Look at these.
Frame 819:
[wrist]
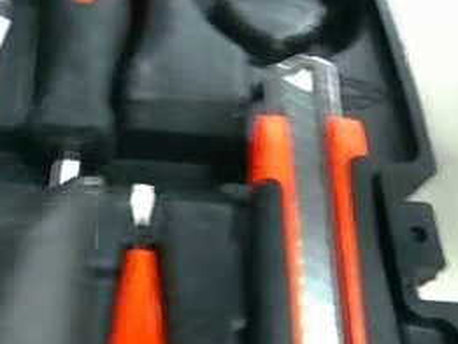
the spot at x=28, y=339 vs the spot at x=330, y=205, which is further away spot at x=330, y=205
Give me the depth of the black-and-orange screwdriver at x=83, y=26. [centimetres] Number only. 19.5
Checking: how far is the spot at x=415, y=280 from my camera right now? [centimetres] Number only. 17.0
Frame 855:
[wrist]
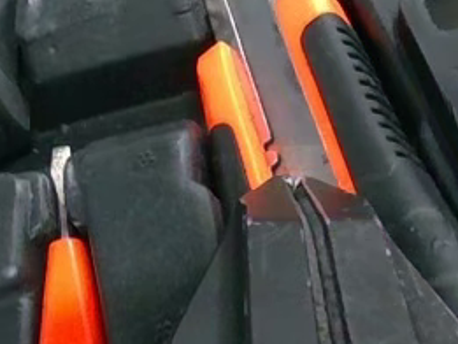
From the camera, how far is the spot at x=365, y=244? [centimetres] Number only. 7.8
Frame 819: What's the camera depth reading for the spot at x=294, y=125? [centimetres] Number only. 18.5
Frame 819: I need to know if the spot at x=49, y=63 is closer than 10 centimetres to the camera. No.
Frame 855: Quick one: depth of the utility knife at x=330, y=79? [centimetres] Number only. 11.0
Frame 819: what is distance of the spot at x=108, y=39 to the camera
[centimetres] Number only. 19.5
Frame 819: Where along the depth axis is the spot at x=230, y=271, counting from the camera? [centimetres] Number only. 16.8
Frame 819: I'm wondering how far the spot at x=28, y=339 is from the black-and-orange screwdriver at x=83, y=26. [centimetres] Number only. 13.6
